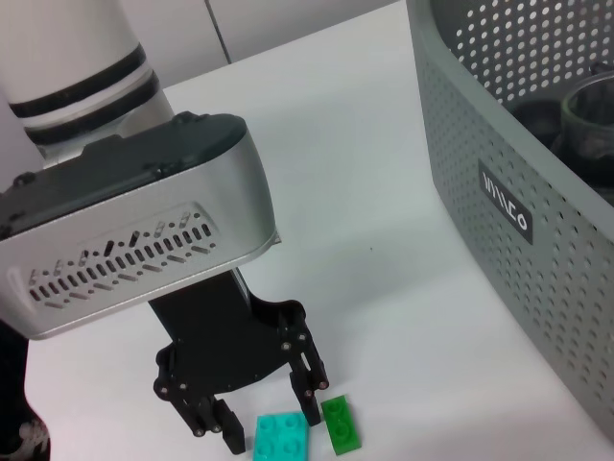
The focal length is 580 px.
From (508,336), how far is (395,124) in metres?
0.25

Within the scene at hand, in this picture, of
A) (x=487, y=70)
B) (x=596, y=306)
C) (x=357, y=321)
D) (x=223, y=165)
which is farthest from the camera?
(x=487, y=70)

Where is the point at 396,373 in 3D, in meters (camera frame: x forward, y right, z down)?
(0.369, 0.053, 0.089)

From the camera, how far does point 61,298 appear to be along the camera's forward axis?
0.715ft

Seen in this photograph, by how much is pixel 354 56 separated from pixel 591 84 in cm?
32.6

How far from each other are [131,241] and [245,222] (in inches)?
1.60

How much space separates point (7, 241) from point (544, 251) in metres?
0.23

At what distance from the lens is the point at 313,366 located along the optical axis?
32.1cm

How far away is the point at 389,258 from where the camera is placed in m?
0.44

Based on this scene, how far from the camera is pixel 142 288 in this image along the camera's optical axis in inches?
8.70

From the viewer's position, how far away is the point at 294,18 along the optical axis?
2.469ft

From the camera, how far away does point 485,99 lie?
0.930ft

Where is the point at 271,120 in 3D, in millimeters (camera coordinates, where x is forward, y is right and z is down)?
(610, -43, -118)

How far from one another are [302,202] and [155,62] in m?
0.36

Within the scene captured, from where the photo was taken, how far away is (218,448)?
0.36m

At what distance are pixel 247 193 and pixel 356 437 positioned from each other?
19.1 centimetres

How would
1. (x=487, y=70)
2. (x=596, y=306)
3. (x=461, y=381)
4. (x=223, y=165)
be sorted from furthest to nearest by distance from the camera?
1. (x=487, y=70)
2. (x=461, y=381)
3. (x=596, y=306)
4. (x=223, y=165)

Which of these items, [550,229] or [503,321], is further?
[503,321]

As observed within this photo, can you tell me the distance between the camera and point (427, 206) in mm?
464

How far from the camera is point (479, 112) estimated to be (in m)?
0.28

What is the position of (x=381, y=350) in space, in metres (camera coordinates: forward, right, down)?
(0.383, 0.045, 0.077)

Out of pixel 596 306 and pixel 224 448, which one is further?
pixel 224 448

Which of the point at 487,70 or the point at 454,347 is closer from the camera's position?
the point at 454,347
